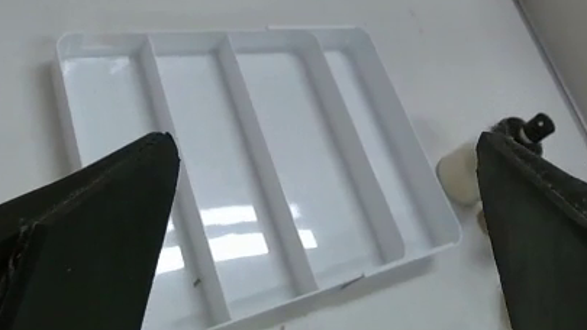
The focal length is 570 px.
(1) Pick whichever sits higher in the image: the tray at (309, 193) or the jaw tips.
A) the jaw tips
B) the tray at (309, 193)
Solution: A
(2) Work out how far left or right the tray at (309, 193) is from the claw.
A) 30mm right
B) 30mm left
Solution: B
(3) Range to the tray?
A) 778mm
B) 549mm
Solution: B
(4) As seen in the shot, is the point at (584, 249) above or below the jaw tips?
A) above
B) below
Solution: B
